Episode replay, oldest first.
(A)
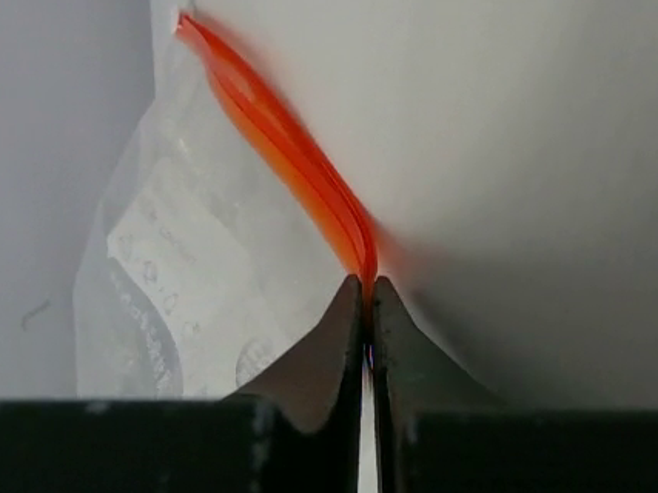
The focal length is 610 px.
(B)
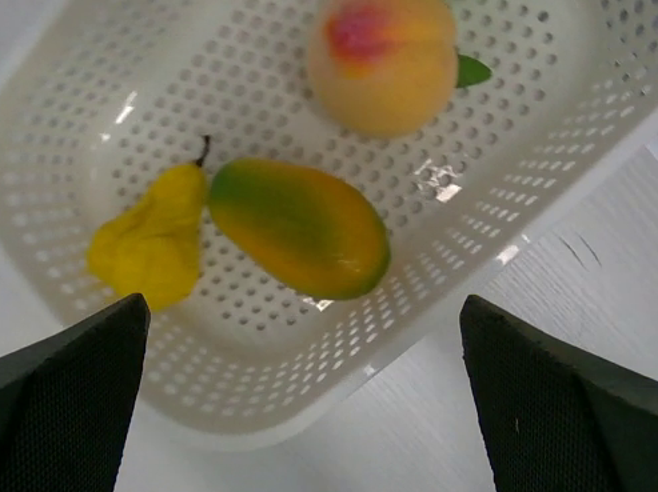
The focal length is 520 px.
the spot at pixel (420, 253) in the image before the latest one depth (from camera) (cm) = 13.6
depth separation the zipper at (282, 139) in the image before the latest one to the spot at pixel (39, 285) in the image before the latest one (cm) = 33.8
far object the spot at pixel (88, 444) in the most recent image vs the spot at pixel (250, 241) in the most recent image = spot at pixel (250, 241) in the most recent image
